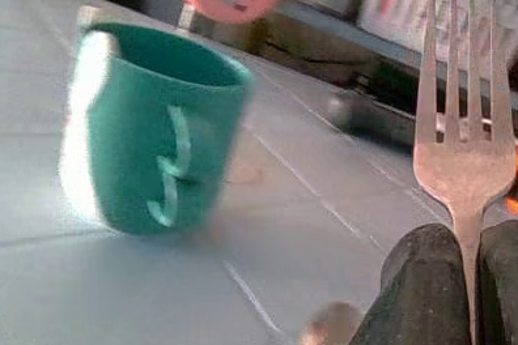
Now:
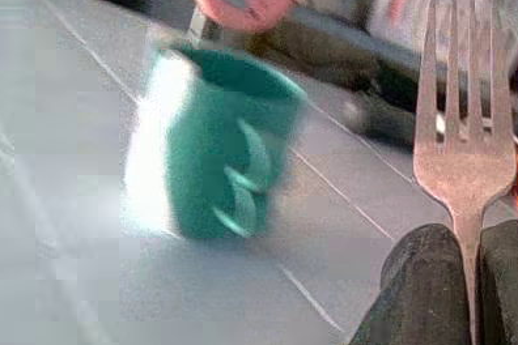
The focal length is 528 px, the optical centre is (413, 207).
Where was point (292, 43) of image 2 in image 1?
[290, 40]
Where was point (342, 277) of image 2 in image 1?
[294, 276]
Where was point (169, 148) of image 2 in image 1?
[94, 133]
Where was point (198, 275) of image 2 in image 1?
[128, 270]
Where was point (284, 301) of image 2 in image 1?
[222, 300]
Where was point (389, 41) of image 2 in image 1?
[380, 35]
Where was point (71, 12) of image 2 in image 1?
[53, 3]
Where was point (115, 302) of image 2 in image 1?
[23, 298]
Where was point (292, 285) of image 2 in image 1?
[235, 284]
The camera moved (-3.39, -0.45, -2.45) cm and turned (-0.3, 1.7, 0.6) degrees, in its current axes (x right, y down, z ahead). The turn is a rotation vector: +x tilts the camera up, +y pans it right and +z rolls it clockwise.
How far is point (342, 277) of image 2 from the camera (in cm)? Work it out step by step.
Same point in image 1: (294, 276)
Lens distortion: small
With the camera's turn undone = (294, 276) rotated by (0.3, -1.7, -0.6) degrees = (278, 275)
Parallax in x = 278 - 342 = -64 px
Pixels from centre = 278 - 413 = -135 px
Depth = (focal length * move right - pixels from centre * move ahead) / parallax = (528 * (-3.39) - (-135) * (-2.45)) / (-64) = (-1789.92 - 330.75) / (-64) = -2120.67 / (-64) = 33.1 cm
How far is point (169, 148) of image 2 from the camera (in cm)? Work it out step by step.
Same point in image 1: (94, 133)
Lens distortion: small
With the camera's turn undone = (94, 133) rotated by (0.3, -1.7, -0.6) degrees = (71, 132)
Parallax in x = 71 - 169 = -98 px
Pixels from centre = 71 - 413 = -342 px
Depth = (focal length * move right - pixels from centre * move ahead) / parallax = (528 * (-3.39) - (-342) * (-2.45)) / (-98) = (-1789.92 - 837.9) / (-98) = -2627.82 / (-98) = 26.8 cm
